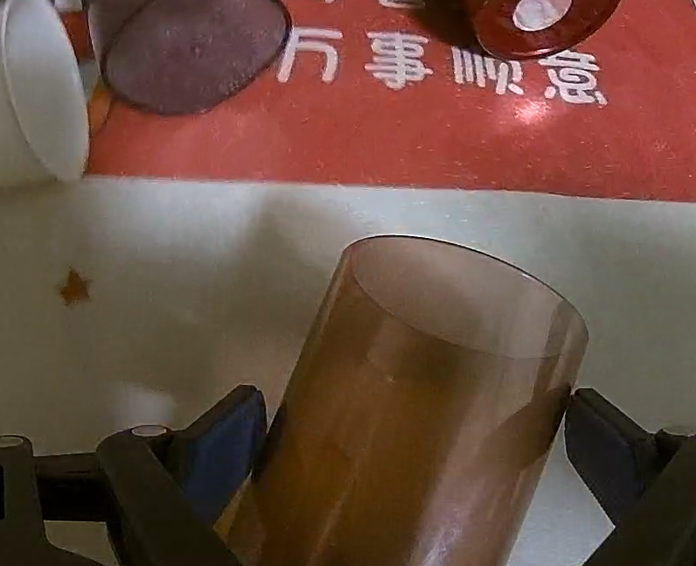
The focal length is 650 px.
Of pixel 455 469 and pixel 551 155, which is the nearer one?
pixel 455 469

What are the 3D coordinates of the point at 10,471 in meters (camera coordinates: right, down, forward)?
(-0.050, 0.028, 0.084)

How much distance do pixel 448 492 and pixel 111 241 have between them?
0.450 feet

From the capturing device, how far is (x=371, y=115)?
227mm

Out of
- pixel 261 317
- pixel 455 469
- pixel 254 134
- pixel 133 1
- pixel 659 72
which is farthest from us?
pixel 659 72

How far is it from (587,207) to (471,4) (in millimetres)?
85

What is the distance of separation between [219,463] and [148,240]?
0.106m

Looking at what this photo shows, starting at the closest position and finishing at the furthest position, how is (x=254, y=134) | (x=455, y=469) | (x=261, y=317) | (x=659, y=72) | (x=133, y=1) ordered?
(x=455, y=469), (x=133, y=1), (x=261, y=317), (x=254, y=134), (x=659, y=72)

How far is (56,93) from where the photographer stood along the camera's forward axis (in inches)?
7.46

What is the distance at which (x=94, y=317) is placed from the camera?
0.631 feet

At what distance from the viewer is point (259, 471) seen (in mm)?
131

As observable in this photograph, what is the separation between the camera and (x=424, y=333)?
0.396 feet

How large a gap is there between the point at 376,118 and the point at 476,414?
13.7 centimetres

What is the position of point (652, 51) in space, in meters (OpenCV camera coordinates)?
(0.132, -0.101, 0.252)

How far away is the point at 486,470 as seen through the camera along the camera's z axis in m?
0.119

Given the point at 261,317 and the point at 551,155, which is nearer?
the point at 261,317

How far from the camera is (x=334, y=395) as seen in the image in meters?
0.124

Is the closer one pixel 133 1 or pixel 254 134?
pixel 133 1

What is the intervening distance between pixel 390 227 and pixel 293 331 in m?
0.047

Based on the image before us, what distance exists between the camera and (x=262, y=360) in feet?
0.631

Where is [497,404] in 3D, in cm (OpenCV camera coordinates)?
(2.8, 2.3, 11.9)

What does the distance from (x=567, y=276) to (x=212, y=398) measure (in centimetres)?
12.0

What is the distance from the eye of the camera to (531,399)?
0.123 m
